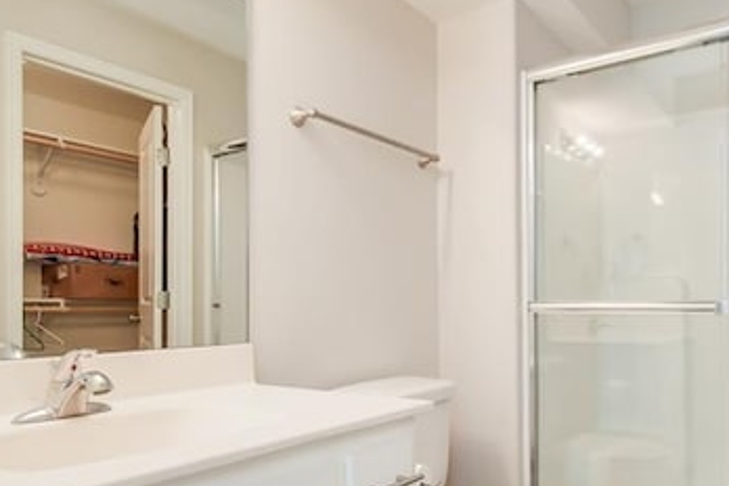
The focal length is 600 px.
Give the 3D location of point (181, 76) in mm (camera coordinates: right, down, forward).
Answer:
(-429, -385, 1537)

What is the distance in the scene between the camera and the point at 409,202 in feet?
7.09

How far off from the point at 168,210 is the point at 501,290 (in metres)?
1.17

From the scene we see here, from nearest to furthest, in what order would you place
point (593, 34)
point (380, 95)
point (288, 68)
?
point (288, 68) → point (380, 95) → point (593, 34)

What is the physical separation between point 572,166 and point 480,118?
1.36 feet

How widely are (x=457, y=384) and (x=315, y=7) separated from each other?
133 cm

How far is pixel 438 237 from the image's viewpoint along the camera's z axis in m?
2.28

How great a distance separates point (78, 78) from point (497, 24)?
1447mm

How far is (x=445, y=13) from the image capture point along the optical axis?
2.31 meters

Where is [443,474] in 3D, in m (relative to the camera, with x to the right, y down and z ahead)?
(0.25, 0.73, 1.79)

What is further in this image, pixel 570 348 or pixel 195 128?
pixel 570 348

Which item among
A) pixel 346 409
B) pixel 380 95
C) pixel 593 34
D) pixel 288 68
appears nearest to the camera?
pixel 346 409

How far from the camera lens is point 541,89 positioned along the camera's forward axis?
7.26 feet

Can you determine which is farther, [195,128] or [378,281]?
[378,281]

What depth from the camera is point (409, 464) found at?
3.63ft

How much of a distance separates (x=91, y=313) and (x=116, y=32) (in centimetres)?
61

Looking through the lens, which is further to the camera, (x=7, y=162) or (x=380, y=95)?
(x=380, y=95)

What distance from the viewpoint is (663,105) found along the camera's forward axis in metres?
2.20

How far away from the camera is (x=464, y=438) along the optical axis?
6.95 feet

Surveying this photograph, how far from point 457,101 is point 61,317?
1582 mm

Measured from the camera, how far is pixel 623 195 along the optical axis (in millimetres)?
2299

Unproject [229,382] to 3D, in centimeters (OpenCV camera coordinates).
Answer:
(-33, 35, 148)

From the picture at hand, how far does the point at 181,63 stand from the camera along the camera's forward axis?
1.54 meters
